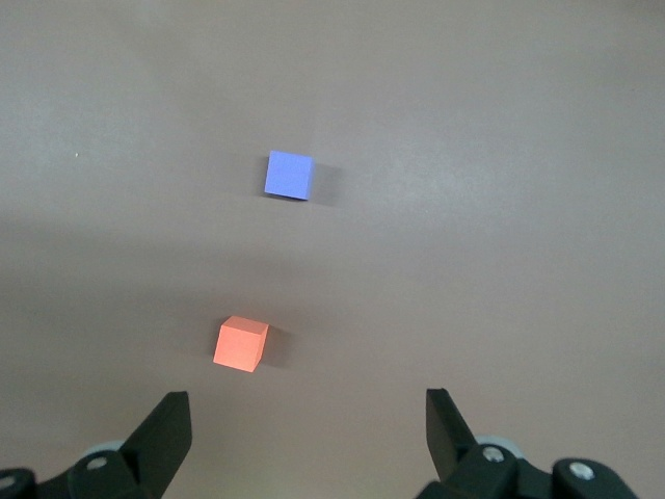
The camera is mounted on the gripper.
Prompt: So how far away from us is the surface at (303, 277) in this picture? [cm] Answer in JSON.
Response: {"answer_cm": 64.2}

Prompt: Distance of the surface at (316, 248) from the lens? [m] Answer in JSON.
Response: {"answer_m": 0.636}

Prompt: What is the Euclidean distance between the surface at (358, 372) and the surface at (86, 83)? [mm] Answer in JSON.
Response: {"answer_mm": 628}

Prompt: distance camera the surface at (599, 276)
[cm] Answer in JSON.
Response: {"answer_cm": 62.1}

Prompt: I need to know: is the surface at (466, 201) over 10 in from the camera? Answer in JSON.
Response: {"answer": true}

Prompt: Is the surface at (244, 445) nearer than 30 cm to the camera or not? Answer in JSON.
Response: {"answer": false}

